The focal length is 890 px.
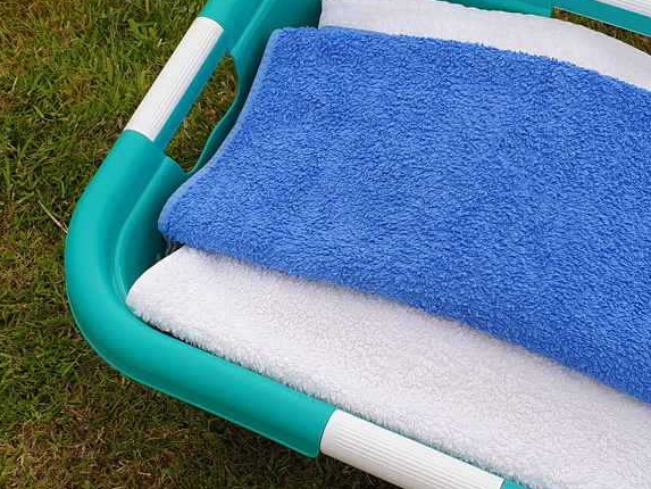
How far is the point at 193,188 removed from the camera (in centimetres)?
103

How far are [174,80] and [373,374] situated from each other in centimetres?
41

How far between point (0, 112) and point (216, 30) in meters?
0.57

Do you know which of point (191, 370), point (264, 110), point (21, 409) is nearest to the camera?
point (191, 370)

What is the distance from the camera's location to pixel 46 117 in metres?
1.47

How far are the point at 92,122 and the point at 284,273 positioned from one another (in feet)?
2.05

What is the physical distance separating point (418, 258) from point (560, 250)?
0.15 metres

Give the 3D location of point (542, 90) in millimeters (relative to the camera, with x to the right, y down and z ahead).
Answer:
(245, -173, 1024)

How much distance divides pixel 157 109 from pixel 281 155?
0.15 m

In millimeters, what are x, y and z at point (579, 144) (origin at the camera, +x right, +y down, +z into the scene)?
(279, -108, 991)

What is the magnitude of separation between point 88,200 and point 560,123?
1.74ft

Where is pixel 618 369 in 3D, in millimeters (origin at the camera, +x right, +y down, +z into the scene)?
(290, 124, 884)

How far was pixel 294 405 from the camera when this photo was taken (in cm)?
87

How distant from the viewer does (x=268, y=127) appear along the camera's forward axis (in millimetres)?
1072

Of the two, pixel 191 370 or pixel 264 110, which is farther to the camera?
pixel 264 110

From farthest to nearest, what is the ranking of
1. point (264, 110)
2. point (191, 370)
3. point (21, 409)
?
point (21, 409) → point (264, 110) → point (191, 370)

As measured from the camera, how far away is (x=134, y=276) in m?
1.05

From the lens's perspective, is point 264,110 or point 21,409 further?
point 21,409

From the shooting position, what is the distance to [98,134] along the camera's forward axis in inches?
57.2

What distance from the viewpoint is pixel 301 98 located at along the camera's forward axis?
1.08 metres

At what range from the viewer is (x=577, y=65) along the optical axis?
109 centimetres

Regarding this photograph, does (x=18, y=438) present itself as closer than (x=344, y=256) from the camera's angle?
No

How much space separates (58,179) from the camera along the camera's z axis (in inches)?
56.1
